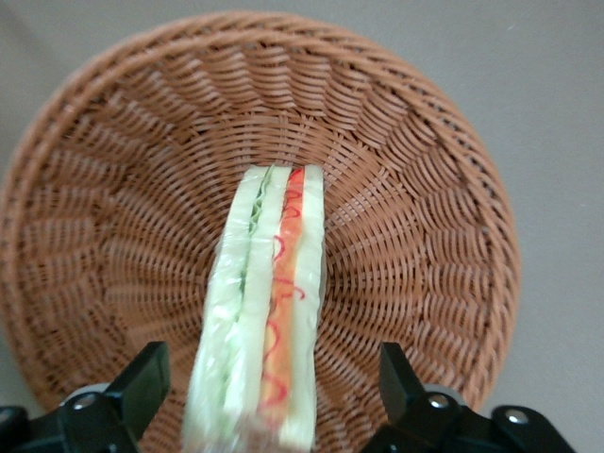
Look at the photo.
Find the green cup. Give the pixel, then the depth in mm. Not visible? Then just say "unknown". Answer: unknown
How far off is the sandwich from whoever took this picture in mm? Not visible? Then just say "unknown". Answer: 159
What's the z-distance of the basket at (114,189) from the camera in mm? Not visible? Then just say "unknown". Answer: 236
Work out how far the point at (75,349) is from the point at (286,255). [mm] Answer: 162
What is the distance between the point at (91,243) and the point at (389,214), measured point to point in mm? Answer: 196
